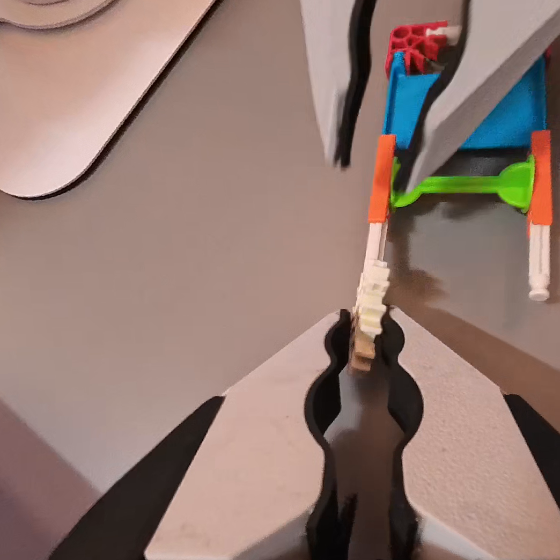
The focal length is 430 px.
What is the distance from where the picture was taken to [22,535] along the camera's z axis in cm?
16.4

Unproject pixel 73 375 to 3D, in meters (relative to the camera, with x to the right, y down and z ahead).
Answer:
(-0.076, 0.040, 0.184)

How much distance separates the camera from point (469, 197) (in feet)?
0.53

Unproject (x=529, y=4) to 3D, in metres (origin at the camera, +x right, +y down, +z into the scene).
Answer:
(0.053, -0.056, 0.092)

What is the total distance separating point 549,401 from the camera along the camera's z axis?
0.407ft

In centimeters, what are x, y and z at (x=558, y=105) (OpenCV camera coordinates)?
(11.2, -6.8, 16.6)

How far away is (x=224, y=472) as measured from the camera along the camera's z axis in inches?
2.96

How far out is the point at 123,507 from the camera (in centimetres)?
7.2

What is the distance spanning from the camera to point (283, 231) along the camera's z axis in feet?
0.60

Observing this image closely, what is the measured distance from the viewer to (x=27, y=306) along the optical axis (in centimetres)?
20.4

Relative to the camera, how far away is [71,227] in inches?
8.40

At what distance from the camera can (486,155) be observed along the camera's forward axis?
16.3 cm
